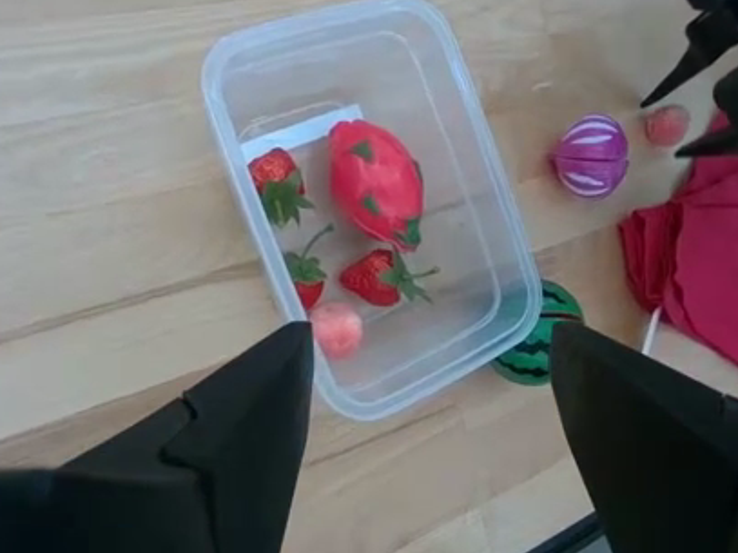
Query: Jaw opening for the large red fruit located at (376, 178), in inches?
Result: Best guess: 1.9 in.
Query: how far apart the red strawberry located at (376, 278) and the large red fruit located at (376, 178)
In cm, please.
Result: Straight line: 5.3 cm.
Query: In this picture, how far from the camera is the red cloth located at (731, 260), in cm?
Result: 44.0 cm or so.
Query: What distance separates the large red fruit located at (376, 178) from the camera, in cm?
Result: 29.8 cm, roughly.
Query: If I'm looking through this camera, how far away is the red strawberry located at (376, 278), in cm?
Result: Maybe 31.3 cm.
